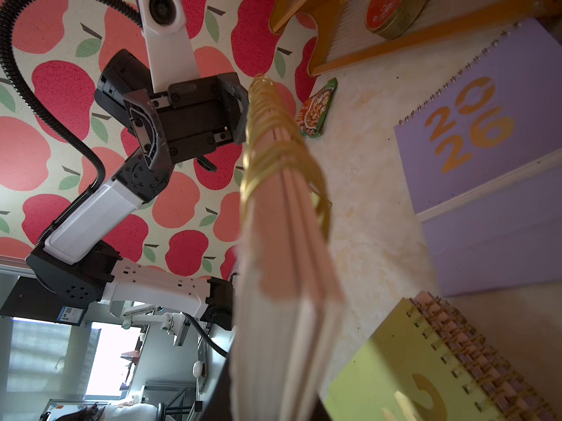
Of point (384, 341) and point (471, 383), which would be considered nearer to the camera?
point (471, 383)

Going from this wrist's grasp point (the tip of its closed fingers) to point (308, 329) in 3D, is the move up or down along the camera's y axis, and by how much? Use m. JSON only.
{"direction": "up", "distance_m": 0.025}

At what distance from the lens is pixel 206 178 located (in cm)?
74.1

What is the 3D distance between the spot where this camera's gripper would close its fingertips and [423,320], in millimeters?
155

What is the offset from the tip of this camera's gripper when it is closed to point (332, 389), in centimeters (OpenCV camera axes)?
(5.8, 12.0, 15.1)

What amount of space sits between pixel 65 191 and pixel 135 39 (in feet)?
1.457

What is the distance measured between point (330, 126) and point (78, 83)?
63.3cm

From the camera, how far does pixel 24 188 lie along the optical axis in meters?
0.601

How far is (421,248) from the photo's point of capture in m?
0.283

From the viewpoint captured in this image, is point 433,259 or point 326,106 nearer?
point 433,259

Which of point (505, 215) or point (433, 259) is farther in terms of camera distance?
point (433, 259)

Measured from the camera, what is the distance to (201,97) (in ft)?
0.699

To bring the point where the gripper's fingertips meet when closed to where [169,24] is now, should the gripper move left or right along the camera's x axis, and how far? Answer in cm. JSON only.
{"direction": "left", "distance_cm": 9.0}

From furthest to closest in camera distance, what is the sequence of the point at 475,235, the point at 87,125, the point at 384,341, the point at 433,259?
the point at 87,125 > the point at 433,259 > the point at 475,235 > the point at 384,341

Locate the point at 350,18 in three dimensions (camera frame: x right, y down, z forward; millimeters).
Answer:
(160, -421, 556)

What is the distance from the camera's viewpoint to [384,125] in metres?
0.380

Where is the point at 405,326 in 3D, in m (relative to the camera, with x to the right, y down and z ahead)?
(0.099, 0.087, 0.202)

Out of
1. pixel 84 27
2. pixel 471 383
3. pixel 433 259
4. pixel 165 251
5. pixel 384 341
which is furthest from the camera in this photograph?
pixel 165 251

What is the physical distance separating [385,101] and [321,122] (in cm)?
18.2

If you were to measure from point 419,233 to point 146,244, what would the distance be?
799 millimetres

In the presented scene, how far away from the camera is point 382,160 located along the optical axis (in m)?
0.368

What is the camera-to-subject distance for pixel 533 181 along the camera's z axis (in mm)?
215

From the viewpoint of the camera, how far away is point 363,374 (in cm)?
21.8

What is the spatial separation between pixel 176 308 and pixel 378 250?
15.56 inches

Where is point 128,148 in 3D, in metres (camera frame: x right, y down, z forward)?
(-0.442, -0.168, 0.640)

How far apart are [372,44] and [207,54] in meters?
0.417

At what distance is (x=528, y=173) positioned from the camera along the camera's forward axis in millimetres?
218
